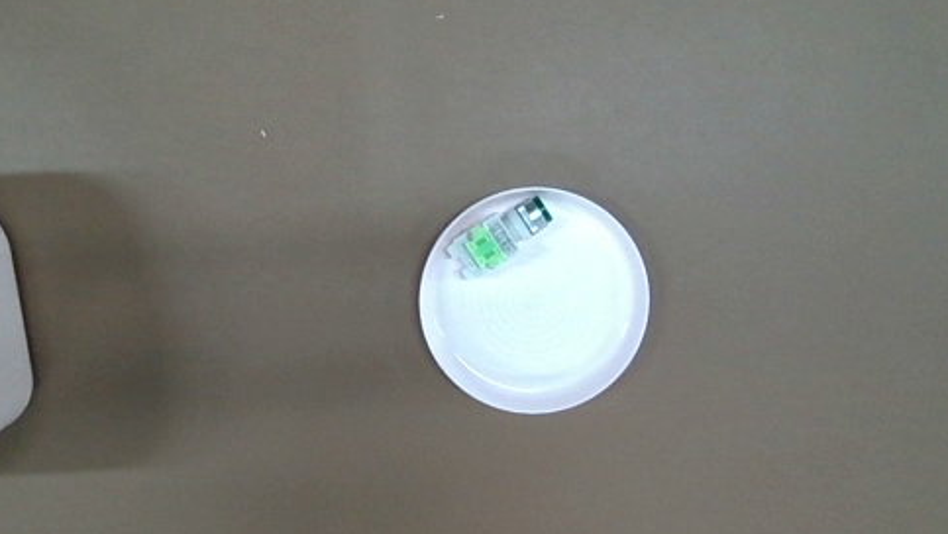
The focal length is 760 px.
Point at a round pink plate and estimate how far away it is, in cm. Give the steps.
Location: (595, 332)
Edges: (419, 300), (650, 300)
Apparent size = 650 − 419 = 231 px
Real size ≈ 18.8 cm
Distance = focal length × real size / apparent size = 760 × 18.8 / 231 = 61.9 cm
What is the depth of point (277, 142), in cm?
60.9
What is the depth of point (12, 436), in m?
0.664
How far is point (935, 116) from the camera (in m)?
0.592
